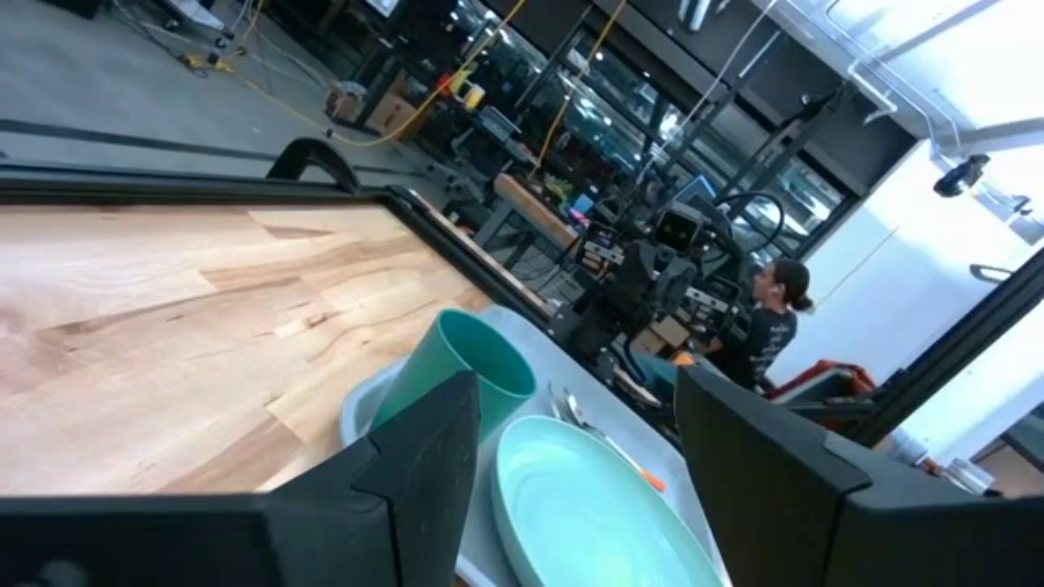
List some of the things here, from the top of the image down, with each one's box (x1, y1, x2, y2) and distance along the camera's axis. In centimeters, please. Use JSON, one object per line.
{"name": "cardboard box", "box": [325, 88, 359, 122], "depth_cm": 427.6}
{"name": "cardboard box", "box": [367, 93, 416, 135], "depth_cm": 461.0}
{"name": "wooden workbench", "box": [476, 174, 577, 249], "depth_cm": 207.8}
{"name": "wooden workbench", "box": [0, 207, 488, 494], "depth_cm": 29.4}
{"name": "gray tray", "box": [339, 307, 731, 587], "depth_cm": 33.3}
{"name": "green cup", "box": [374, 310, 537, 442], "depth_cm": 36.3}
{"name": "light green plate", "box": [493, 417, 721, 587], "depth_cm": 44.4}

